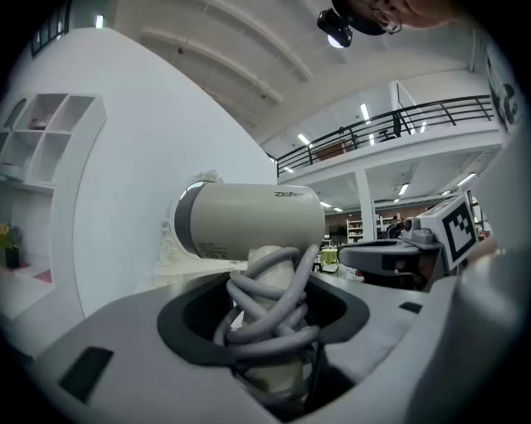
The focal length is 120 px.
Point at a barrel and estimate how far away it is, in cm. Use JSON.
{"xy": [249, 220], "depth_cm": 9.7}
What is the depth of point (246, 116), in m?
4.432
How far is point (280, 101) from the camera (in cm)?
397.9
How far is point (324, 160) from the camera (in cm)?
308.6
